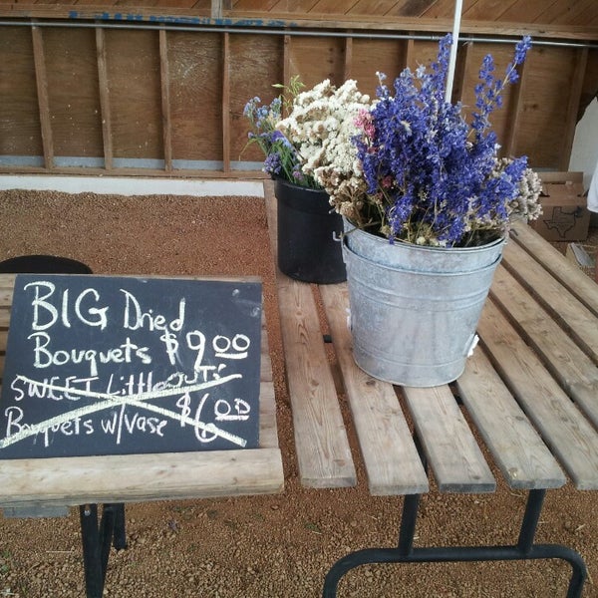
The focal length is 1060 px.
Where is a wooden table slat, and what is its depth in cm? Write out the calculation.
Pixel: (310, 383)
Edge pixels: (268, 188), (331, 484)
Size in the image = √((331 − 268)² + (484 − 188)²) = 303 px
Physical size ≈ 63.3 cm
Distance = focal length × physical size / size in the image = 1060 × 63.3 / 303 = 221.4 cm
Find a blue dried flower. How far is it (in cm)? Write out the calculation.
Pixel: (438, 158)
Edge pixels: (428, 242), (451, 37)
Size in the image = √((451 − 428)² + (242 − 37)²) = 206 px
Physical size ≈ 39.4 cm
Distance = focal length × physical size / size in the image = 1060 × 39.4 / 206 = 202.7 cm
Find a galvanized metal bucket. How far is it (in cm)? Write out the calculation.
Pixel: (415, 306)
Edge pixels: (397, 382), (429, 248)
Size in the image = √((429 − 397)² + (382 − 248)²) = 138 px
Physical size ≈ 27.9 cm
Distance = focal length × physical size / size in the image = 1060 × 27.9 / 138 = 214.3 cm
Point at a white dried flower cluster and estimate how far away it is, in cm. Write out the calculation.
Pixel: (329, 137)
Edge pixels: (319, 83), (347, 214)
Size in the image = √((347 − 319)² + (214 − 83)²) = 134 px
Physical size ≈ 30.2 cm
Distance = focal length × physical size / size in the image = 1060 × 30.2 / 134 = 238.9 cm
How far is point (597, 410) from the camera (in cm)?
219.0
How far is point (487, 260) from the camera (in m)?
2.113
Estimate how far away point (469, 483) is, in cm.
197.8
